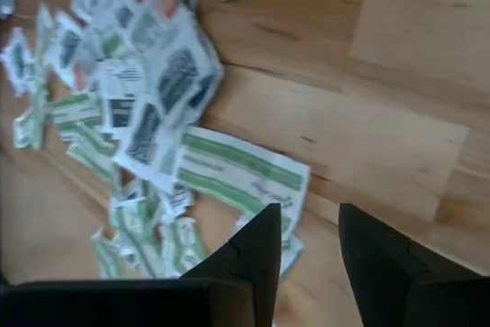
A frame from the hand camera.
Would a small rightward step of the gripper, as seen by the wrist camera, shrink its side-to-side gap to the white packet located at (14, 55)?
no

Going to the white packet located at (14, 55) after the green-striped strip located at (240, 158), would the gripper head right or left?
left

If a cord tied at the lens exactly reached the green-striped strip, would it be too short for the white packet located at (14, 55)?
yes

